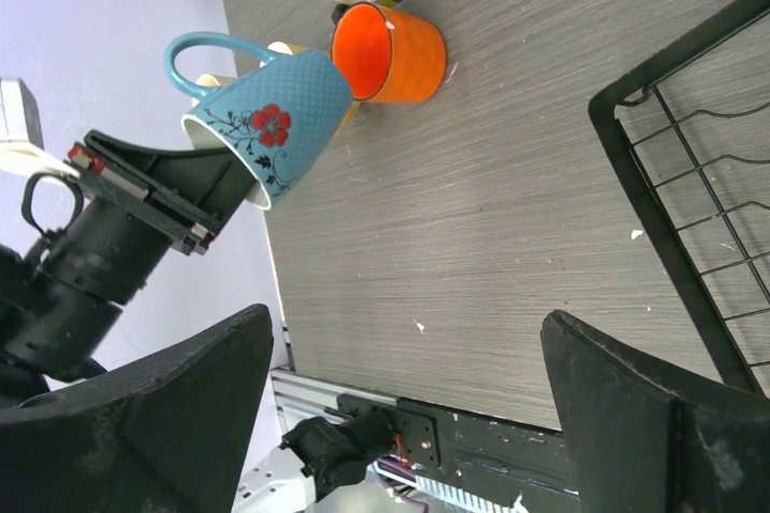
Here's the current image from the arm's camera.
After turning the printed photo 180 degrees, which side of the orange cup seen at (387, 43) is the blue cup seen at (271, 117) on, right or left? right
Which direction, left or right in the image, do you nudge the orange cup seen at (387, 43) to move it farther from the blue cup seen at (271, 117)? right
